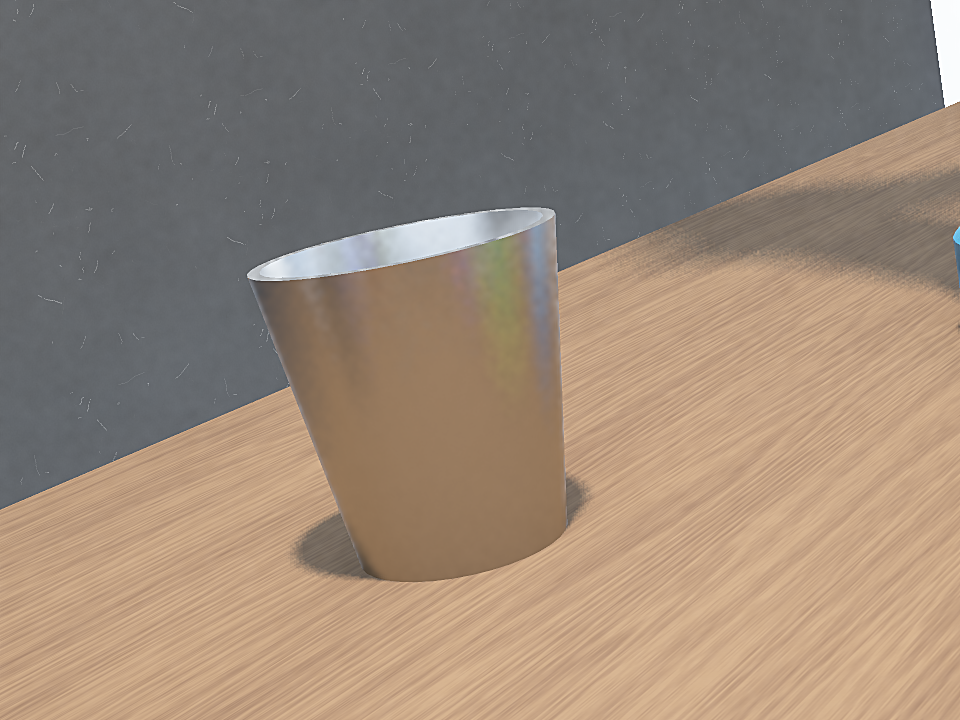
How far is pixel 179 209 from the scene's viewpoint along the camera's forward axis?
2.297 ft

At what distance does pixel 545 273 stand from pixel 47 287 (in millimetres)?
345

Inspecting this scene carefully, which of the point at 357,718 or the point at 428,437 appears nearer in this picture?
the point at 357,718

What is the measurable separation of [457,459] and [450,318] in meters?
0.03

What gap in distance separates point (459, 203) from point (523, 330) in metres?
0.51

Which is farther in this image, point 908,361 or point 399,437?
point 908,361

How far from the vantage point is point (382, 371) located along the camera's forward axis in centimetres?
34.5

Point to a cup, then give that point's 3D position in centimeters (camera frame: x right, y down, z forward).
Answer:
(430,386), at (-1.1, 0.6, 34.6)

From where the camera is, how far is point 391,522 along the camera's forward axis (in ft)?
1.18

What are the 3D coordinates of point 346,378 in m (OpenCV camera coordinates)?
(-0.030, 0.004, 0.349)

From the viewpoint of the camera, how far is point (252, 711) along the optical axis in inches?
12.20

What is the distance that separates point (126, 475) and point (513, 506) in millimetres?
208

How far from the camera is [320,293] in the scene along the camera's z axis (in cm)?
34.2

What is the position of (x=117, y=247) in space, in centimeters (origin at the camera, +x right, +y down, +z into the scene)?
(-15.6, -4.8, 67.3)

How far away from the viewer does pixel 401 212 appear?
81.7 centimetres

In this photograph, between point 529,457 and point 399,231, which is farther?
point 399,231

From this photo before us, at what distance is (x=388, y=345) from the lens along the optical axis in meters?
0.34

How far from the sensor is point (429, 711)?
11.55 inches
